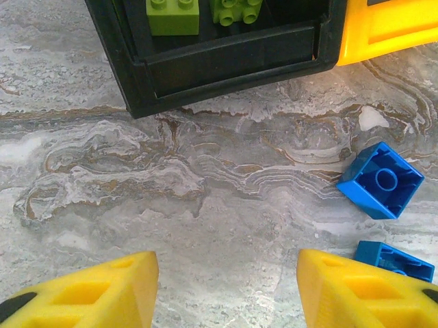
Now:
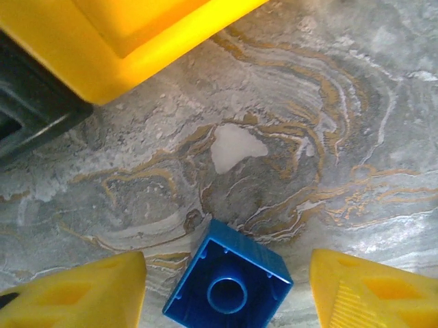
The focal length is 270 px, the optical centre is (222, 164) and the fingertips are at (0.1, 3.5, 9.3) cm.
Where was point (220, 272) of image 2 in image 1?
[381, 167]
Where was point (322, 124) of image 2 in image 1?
[417, 118]
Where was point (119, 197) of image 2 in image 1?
[303, 130]
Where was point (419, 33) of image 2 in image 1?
out of view
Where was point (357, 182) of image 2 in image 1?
[436, 153]
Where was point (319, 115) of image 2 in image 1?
[416, 113]
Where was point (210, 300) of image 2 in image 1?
[377, 181]
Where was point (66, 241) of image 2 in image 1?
[264, 149]
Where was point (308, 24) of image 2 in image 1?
[410, 70]
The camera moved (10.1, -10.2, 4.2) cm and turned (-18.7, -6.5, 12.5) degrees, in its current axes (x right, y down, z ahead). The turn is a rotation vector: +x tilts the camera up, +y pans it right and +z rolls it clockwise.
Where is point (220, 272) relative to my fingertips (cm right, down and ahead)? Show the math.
In image 1: (381, 167)
Lens distortion: small
Without the rotation = (381, 167) rotated by (18.7, 6.5, -12.5) degrees = (426, 28)
Parallax in y = 28 - 272 = -244 px
Pixels from centre = 28 - 164 = -136 px
Depth = (focal length * move down - pixels from centre * move ahead) / parallax = (270 * (-10.2) - (-136) * 4.2) / (-244) = (-2754 - (-571.2)) / (-244) = -2182.8 / (-244) = 8.9 cm
Right of the camera = (x - centre x) * depth / focal length = (220 - 222) * 8.9 / 270 = -0.1 cm
Down from the camera = (y - centre y) * depth / focal length = (272 - 164) * 8.9 / 270 = 3.6 cm
From the fingertips = (right, down, depth) - fingertips = (-0.1, 3.6, 8.9) - (0.1, 3.5, 9.3) = (-0.2, 0.1, -0.4) cm
Between the fingers? yes
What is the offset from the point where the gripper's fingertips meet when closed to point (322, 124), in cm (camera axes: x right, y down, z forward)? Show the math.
In image 1: (417, 118)
Lens distortion: small
Without the rotation = (417, 118) rotated by (18.7, 6.5, -12.5) degrees = (476, -52)
Parallax in y = -52 - 124 = -176 px
Pixels from centre = -52 - 164 = -216 px
Depth = (focal length * move down - pixels from centre * move ahead) / parallax = (270 * (-10.2) - (-216) * 4.2) / (-176) = (-2754 - (-907.2)) / (-176) = -1846.8 / (-176) = 10.5 cm
Right of the camera = (x - centre x) * depth / focal length = (322 - 222) * 10.5 / 270 = 3.9 cm
Down from the camera = (y - centre y) * depth / focal length = (124 - 164) * 10.5 / 270 = -1.6 cm
From the fingertips = (right, down, depth) - fingertips = (3.9, -1.6, 10.5) - (0.1, 3.5, 9.3) = (3.8, -5.1, 1.2) cm
Between the fingers? no
